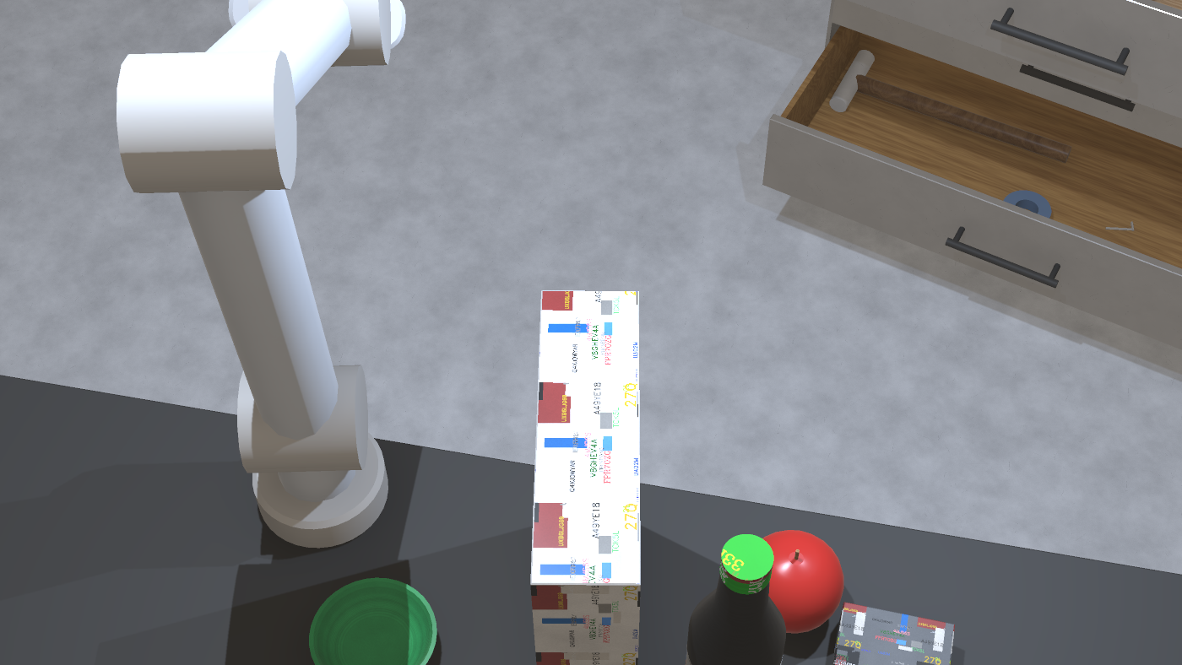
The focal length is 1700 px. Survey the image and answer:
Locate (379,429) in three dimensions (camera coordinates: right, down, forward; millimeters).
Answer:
(-289, 133, 2316)

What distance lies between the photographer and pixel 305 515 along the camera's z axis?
3.984 feet

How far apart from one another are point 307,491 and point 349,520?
36 millimetres

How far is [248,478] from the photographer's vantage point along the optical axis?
50.14 inches

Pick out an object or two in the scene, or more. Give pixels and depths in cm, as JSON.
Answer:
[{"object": "box", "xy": [587, 480], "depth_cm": 94.8}]

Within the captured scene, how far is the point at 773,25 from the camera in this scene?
109.53 inches

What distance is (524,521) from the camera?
4.102 ft

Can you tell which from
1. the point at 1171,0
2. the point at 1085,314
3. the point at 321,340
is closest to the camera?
the point at 321,340

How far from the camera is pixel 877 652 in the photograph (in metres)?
1.153

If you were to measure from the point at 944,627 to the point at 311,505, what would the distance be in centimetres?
45.3

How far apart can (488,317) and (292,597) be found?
1235 mm

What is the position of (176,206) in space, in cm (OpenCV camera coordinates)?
(-62.5, -19.0, 255.9)

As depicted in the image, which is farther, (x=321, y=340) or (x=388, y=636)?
(x=388, y=636)

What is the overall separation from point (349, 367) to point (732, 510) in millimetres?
303

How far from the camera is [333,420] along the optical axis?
1.148m

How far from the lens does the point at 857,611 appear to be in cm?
117.1

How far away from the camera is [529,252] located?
2.500m

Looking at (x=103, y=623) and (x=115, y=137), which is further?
(x=115, y=137)
